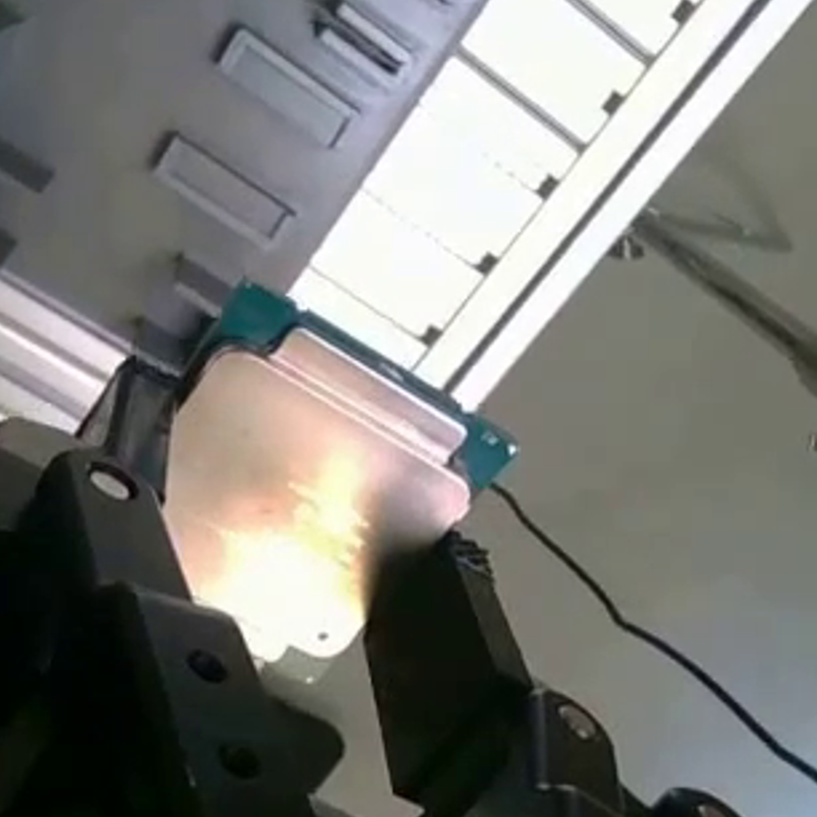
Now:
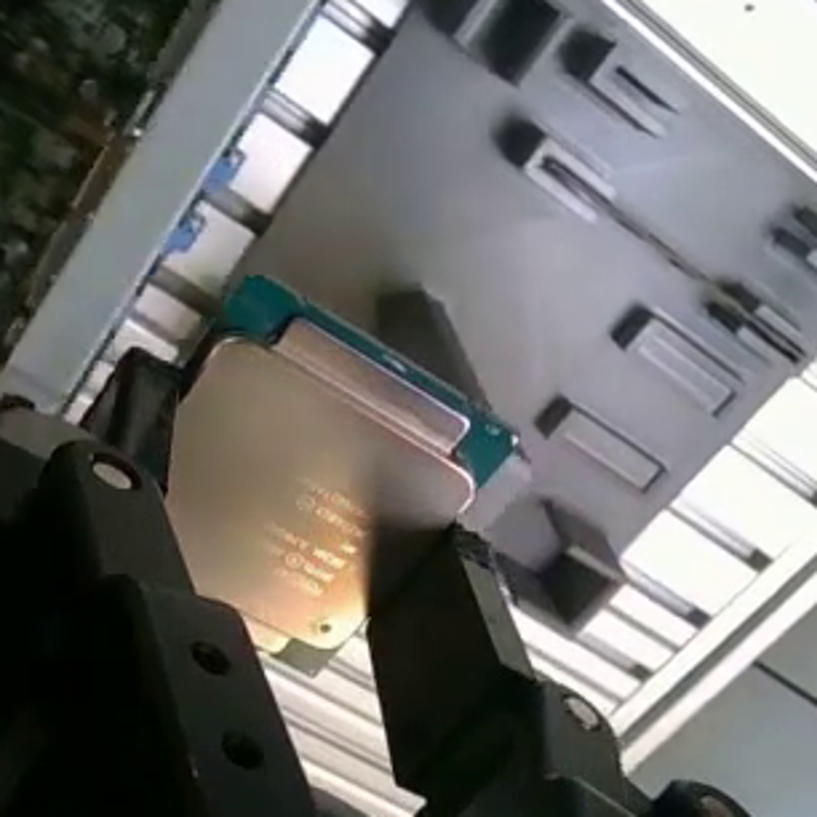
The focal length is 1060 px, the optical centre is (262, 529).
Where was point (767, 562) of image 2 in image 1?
[439, 334]
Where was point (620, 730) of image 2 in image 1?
hidden
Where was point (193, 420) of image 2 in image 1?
moved
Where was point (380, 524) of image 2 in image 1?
moved
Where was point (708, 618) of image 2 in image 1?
hidden
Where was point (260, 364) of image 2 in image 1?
moved
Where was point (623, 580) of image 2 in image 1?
hidden
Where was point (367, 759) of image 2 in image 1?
hidden
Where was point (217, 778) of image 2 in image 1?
on the gripper
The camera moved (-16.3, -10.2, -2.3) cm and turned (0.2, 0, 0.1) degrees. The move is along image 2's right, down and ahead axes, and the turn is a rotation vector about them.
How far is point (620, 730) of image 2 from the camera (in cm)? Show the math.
Match in image 1: hidden, so can't triangulate
Depth by eye: about 55.0 cm
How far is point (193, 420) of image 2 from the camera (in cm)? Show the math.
Match in image 1: it moved, so can't triangulate
Depth by eye: about 13.8 cm
